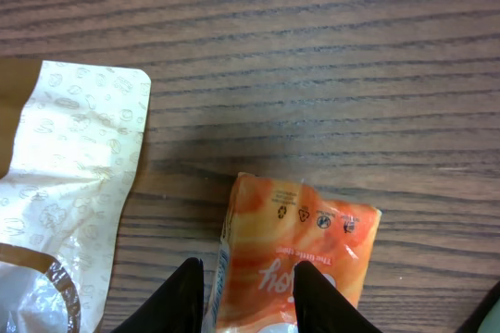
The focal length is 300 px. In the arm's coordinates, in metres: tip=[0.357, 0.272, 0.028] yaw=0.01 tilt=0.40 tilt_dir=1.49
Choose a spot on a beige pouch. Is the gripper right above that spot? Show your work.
Beige pouch: pixel (52, 115)
Going straight down, the gripper lands at: (249, 244)
Offset right in the image ≈ -0.075 m
Offset up in the image ≈ 0.053 m
Image right, in the arm's axes = (cos(yaw), sin(yaw)) = (cos(0.01), sin(0.01)) = (1.000, 0.010)
Image up, in the arm's axes = (-sin(yaw), cos(yaw)) = (-0.010, 1.000)
Move = offset right × image right + offset up × image up = -0.075 × (1.000, 0.010) + 0.053 × (-0.010, 1.000) = (-0.076, 0.052) m
Goal = tip + move = (0.357, 0.272) + (-0.076, 0.052) = (0.281, 0.324) m
Distance to move = √((-0.076)² + 0.052²) = 0.092 m
Lined up (within 0.02 m)? 0.092 ≥ 0.02, so no
